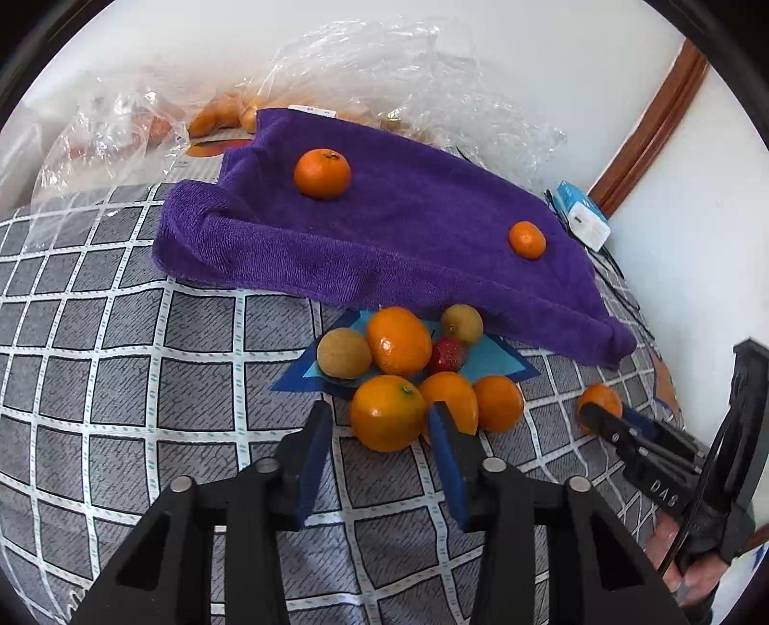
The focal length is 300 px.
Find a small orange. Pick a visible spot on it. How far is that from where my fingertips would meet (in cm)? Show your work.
Where the fingertips would meet: at (378, 411), depth: about 13.1 cm
Small orange: at (388, 406), depth: about 11.4 cm
Forward = object depth - fingertip depth = 11.4 - 13.1 = -1.7 cm
Right of the fingertips: about 0.4 cm
Down from the fingertips: about -0.6 cm
Distance = sqrt(forward^2 + right^2 + down^2) = sqrt((-1.7)^2 + 0.4^2 + (-0.6)^2) = 1.8 cm
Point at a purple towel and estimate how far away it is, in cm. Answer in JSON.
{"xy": [415, 235], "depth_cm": 21.8}
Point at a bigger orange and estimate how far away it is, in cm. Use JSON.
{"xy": [447, 387], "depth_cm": 13.2}
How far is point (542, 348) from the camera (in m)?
0.21
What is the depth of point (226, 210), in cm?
12.6
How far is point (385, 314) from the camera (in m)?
0.14
